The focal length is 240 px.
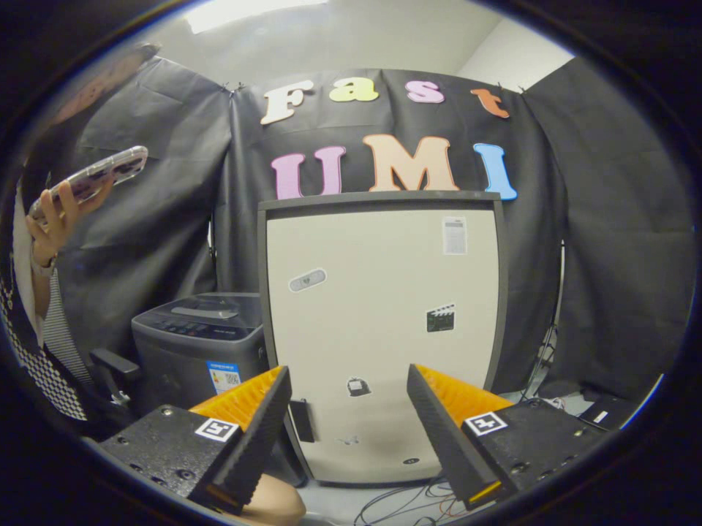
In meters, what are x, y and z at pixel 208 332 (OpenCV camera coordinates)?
(-0.244, 0.133, 0.342)

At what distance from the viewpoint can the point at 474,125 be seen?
0.734 m

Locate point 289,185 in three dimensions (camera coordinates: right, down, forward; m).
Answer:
(-0.232, -0.336, 0.844)

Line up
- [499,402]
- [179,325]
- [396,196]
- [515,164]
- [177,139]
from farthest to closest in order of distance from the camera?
1. [515,164]
2. [177,139]
3. [179,325]
4. [396,196]
5. [499,402]

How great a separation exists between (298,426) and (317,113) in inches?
45.15

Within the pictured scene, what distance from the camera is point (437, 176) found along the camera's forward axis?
0.755 meters

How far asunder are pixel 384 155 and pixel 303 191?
0.327 m

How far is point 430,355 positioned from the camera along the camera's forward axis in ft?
0.988

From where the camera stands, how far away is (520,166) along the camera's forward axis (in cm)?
72.9

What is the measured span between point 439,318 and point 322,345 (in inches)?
6.58

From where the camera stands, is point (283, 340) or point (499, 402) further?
point (283, 340)

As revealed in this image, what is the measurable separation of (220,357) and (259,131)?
1001mm

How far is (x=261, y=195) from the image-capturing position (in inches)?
33.53

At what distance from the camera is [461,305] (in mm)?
302

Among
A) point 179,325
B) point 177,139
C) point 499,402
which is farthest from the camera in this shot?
point 177,139

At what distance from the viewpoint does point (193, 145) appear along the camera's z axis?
0.675 meters

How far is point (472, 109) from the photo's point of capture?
28.75 inches

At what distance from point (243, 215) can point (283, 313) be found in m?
0.700

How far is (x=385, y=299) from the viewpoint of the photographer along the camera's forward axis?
1.009ft

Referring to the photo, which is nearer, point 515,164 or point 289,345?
point 289,345

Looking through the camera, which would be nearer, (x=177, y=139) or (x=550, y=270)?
(x=177, y=139)

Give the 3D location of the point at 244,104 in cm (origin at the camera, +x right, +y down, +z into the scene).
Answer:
(-50.8, -88.5, 82.0)

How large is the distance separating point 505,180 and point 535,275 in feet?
1.453
